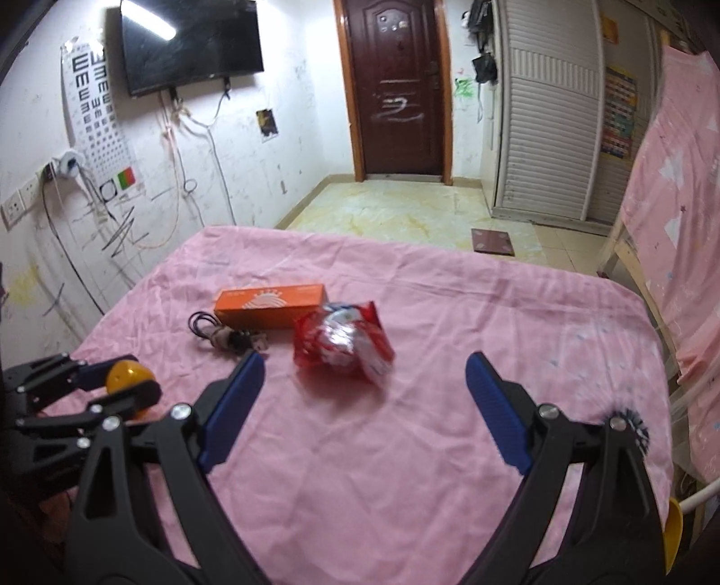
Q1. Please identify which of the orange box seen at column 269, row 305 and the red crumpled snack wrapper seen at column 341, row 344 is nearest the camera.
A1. The red crumpled snack wrapper

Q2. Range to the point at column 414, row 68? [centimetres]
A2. 181.7 centimetres

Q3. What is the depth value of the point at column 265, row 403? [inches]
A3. 6.3 inches

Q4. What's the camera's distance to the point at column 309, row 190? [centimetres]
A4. 226.8 centimetres

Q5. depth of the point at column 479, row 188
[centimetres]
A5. 224.8 centimetres

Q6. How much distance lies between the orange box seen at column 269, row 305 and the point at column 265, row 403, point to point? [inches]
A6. 2.9 inches

